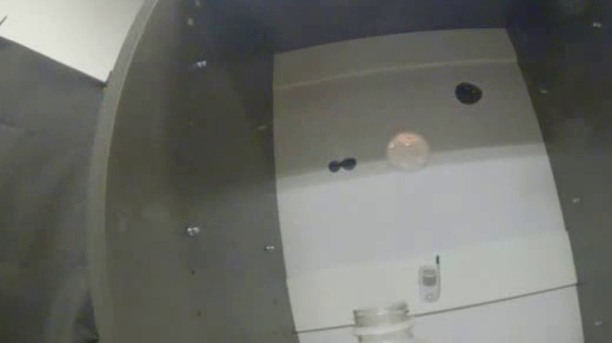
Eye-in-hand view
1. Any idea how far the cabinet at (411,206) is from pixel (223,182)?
Approx. 238 millimeters.
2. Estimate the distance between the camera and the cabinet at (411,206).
Approx. 461 millimeters.
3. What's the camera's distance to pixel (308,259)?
Approx. 481 millimeters.
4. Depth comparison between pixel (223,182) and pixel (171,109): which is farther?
Pixel (223,182).
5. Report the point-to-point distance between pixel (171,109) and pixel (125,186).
Approx. 101 millimeters.
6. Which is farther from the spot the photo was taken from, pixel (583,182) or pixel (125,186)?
Pixel (583,182).
